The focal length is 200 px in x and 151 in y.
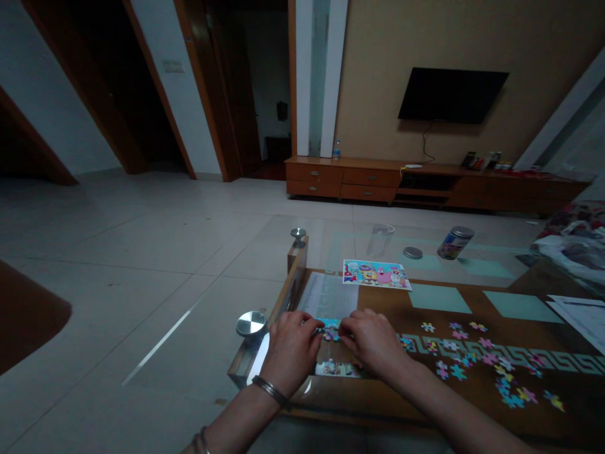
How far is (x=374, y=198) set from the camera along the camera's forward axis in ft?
5.567

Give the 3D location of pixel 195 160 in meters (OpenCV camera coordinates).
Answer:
(-1.082, -0.910, 2.174)

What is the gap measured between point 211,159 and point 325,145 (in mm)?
1227

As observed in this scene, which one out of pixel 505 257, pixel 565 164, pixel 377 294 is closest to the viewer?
pixel 377 294

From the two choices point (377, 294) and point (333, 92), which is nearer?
point (377, 294)

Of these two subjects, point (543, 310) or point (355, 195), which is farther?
point (355, 195)

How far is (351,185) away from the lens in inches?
64.40

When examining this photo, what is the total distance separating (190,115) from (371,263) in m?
2.289

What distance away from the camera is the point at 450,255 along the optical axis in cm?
50.3

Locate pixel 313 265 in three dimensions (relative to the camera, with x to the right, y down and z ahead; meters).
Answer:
(0.059, 0.239, 0.925)

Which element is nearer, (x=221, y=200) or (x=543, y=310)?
(x=543, y=310)

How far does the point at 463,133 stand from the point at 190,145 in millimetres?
2485

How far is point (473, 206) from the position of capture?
1552mm

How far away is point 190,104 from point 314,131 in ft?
3.591

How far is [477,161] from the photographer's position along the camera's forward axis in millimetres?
1625

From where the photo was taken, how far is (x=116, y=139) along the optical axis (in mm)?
2098

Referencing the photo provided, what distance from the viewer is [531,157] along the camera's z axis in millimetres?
1453

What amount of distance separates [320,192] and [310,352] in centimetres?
157.4

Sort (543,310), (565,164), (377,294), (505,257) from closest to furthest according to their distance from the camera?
1. (543,310)
2. (377,294)
3. (505,257)
4. (565,164)

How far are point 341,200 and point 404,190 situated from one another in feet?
1.811

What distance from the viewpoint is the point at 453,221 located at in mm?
1515

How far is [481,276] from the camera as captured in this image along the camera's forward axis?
53.0 centimetres

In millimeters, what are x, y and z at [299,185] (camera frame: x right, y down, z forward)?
(-18, -471, 1711)
